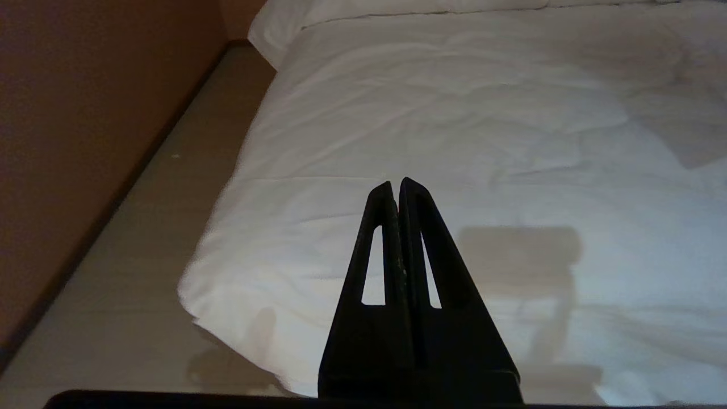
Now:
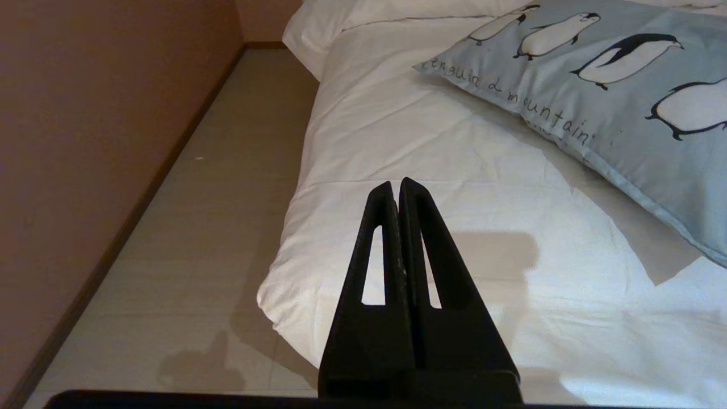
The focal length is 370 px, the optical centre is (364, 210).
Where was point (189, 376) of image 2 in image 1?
[150, 371]
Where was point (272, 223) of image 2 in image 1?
hidden
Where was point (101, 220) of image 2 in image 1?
[70, 217]
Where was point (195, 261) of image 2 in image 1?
[163, 257]
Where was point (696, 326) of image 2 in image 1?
[597, 320]
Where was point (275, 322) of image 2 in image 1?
[195, 317]
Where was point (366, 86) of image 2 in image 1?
[312, 83]
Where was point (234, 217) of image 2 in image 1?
[206, 214]
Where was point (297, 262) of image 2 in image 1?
[212, 258]
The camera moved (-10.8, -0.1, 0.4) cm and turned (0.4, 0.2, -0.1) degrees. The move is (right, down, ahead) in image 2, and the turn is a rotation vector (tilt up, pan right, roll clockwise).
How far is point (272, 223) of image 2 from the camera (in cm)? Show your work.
Match in image 1: hidden, so can't triangulate
Estimated depth ≈ 124.8 cm
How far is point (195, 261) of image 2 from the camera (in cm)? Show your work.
Match in image 1: (163, 257)
Lens distortion: small
Corrected for the turn = (163, 257) rotated by (-0.4, -0.2, 0.1) degrees = (161, 259)
Disparity in x = 161 - 195 = -34 px
Pixels from centre = 161 - 364 = -203 px
Depth = (focal length × move right - pixels from centre × move ahead) / disparity = (370 × (-10.8) - (-203) × 0.4) / (-34) = (-3996 - (-81.2)) / (-34) = -3914.8 / (-34) = 115.1 cm
